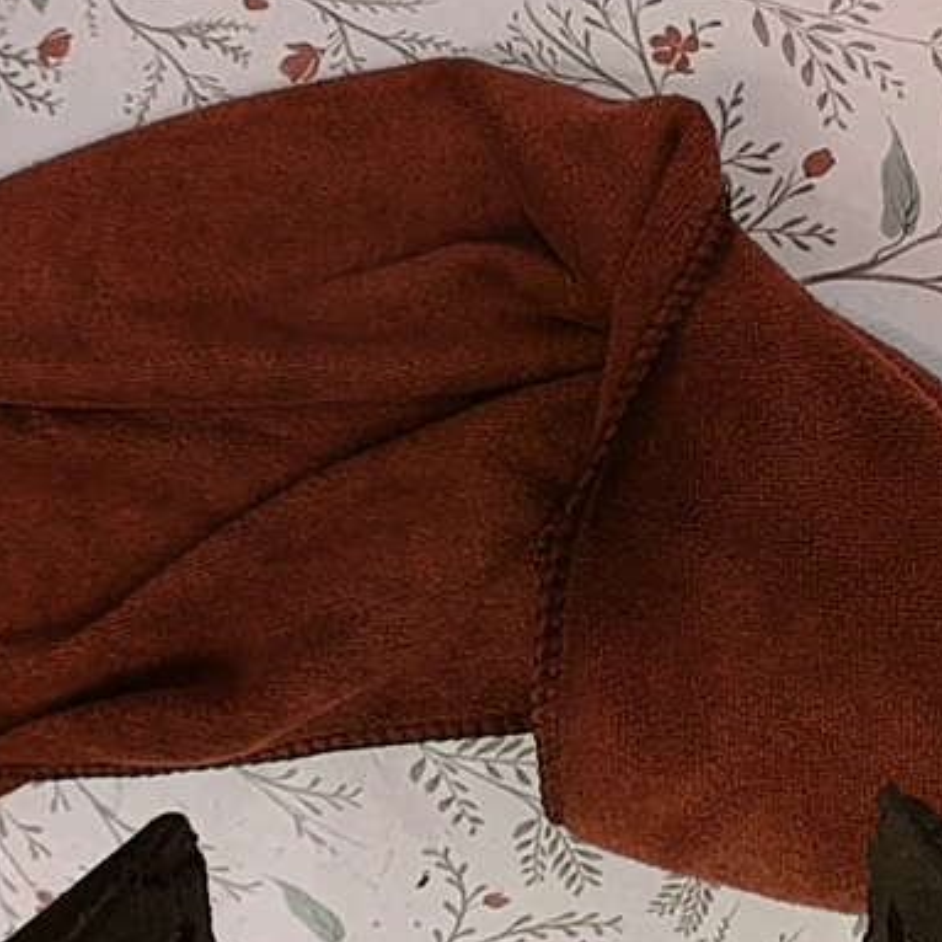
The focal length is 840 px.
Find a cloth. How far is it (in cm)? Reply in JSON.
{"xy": [379, 409], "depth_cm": 19.2}
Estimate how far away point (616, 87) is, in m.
0.199
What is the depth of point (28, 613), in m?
0.191
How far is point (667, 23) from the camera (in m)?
0.199
